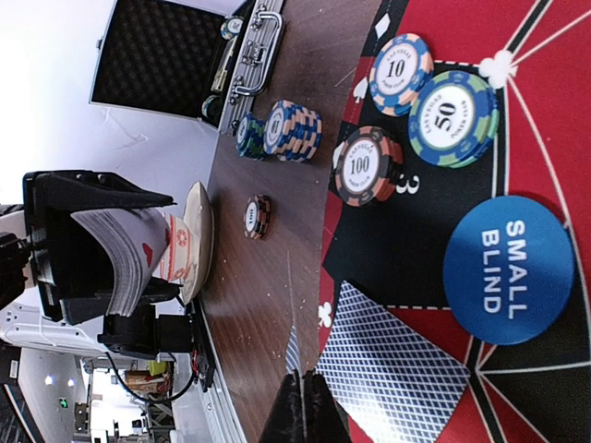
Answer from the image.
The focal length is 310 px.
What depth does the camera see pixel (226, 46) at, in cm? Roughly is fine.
The camera is 46 cm from pixel (226, 46).
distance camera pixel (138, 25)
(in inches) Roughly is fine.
Pixel (138, 25) sits about 16 in away.
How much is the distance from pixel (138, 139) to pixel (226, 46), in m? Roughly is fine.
That's roughly 0.23 m.
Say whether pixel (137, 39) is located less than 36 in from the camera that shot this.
yes
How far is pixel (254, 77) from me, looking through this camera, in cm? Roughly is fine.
It's about 33 cm away.
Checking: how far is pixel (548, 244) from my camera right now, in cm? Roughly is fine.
7 cm from the camera.
